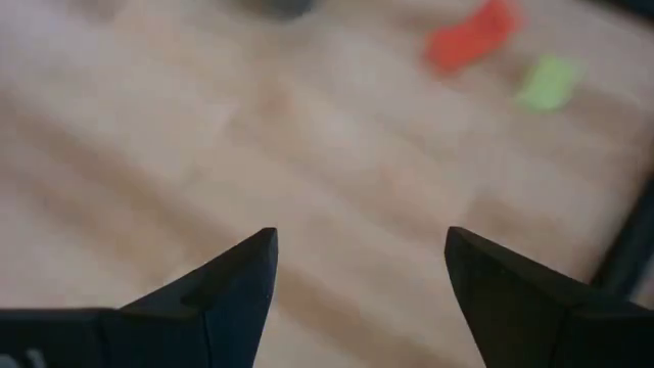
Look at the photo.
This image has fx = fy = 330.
Looking at the wrist camera feed, what's the up/down separation between the green block located at (549, 83) and the gripper's pointing line? A rough figure will do. Tell me briefly. -> 4cm up in the tool frame.
What's the distance between the gripper's fingertips and the red block located at (470, 37)? A rough figure will do. Tell me briefly. -> roughly 23cm
How far to the left or right of where the gripper is pointing is the green block located at (549, 83)? A rough figure will do. Tell me briefly. -> Estimate: 17cm right.
How far ahead of the fingertips is the green block located at (549, 83), measured along the gripper's pointing direction? A rough figure will do. Tell me briefly. -> Around 19cm forward.
